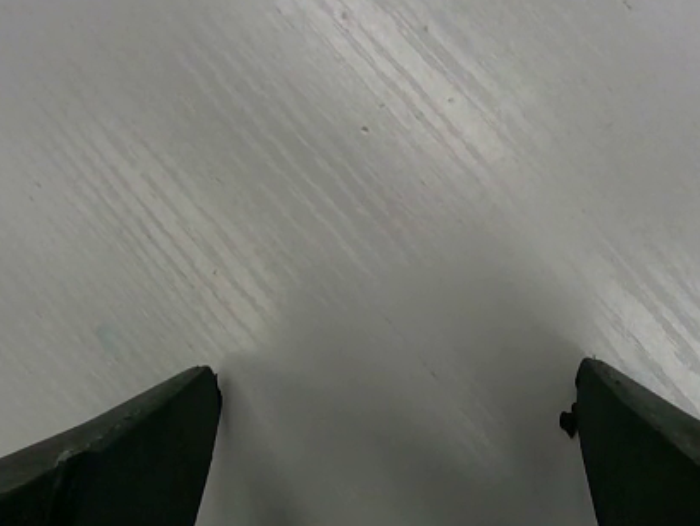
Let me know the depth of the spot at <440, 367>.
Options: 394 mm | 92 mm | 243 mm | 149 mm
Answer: 149 mm
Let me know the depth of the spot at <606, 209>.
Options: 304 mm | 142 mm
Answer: 142 mm
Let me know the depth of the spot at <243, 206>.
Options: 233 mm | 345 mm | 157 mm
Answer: 157 mm
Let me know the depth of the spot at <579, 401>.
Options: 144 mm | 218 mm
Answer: 144 mm
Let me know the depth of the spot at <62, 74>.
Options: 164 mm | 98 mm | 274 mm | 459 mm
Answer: 164 mm
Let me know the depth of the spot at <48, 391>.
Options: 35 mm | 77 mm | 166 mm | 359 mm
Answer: 166 mm
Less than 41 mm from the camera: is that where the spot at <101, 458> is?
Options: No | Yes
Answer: No
